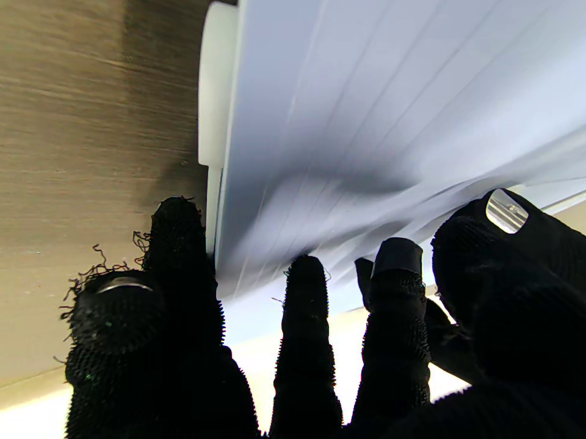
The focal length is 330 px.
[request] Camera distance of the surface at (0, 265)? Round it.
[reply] Roughly 13 centimeters
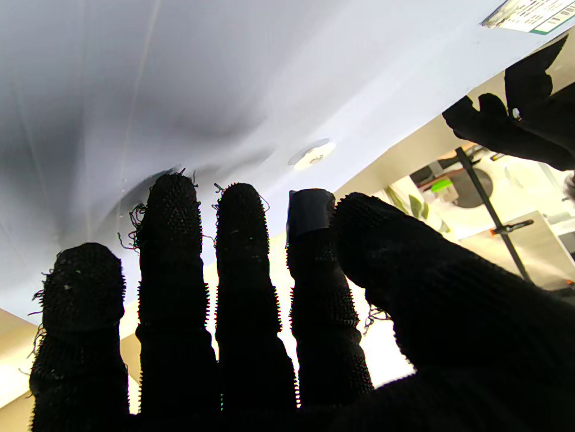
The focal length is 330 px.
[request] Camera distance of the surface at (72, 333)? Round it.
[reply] Roughly 8 centimeters
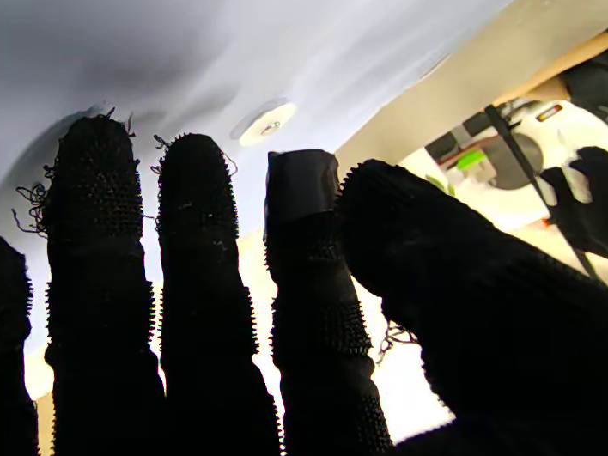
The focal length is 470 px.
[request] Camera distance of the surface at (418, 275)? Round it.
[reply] Roughly 7 centimeters
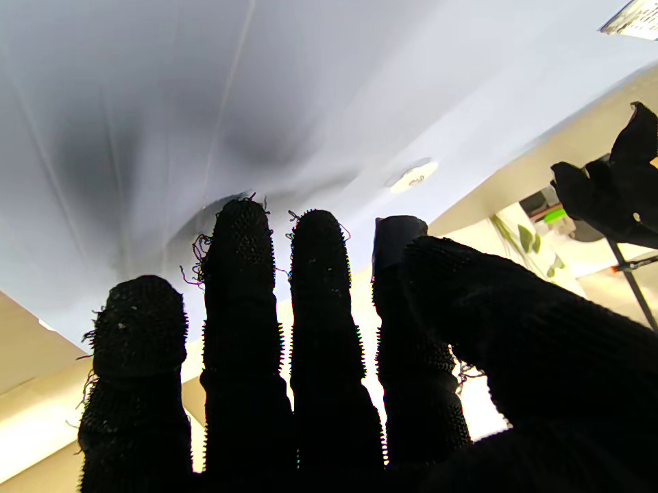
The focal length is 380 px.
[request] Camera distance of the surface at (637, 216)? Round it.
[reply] Roughly 21 centimeters
